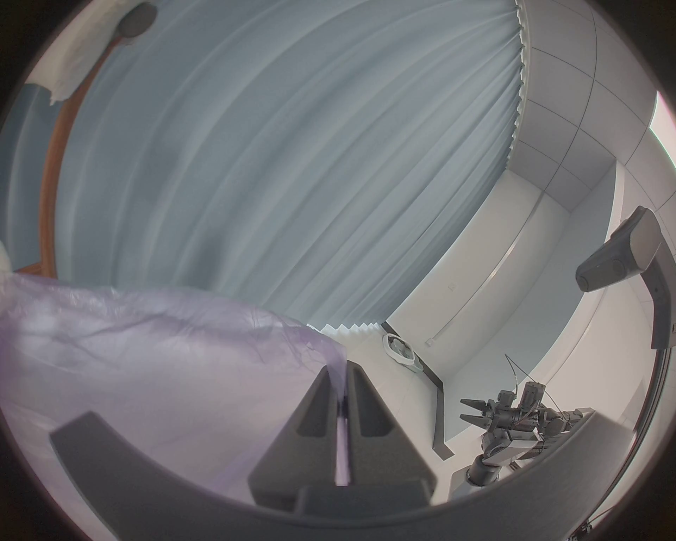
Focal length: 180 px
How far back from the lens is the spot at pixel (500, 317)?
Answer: I'd say 1.49 metres.
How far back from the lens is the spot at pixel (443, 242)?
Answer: I'd say 1.47 metres.
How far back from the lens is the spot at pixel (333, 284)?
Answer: I'd say 0.87 metres.
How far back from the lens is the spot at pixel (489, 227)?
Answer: I'd say 1.61 metres.
